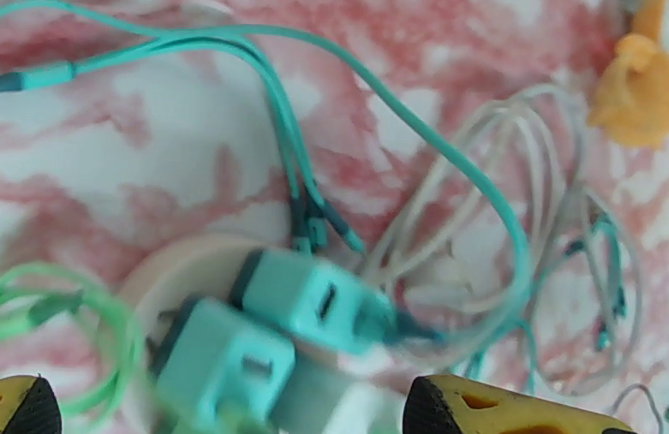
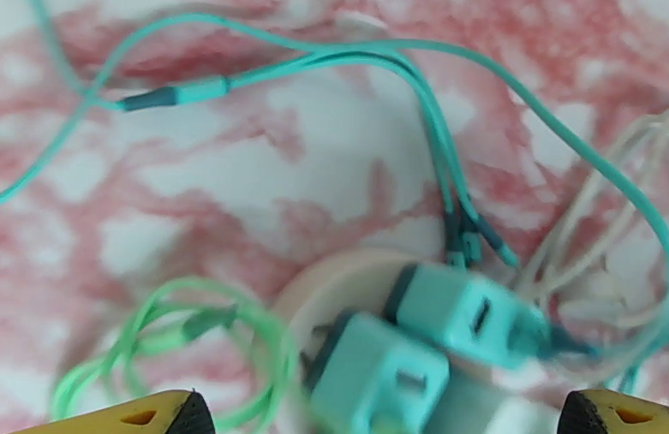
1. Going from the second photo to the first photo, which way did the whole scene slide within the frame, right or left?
left
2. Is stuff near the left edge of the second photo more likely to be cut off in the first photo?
yes
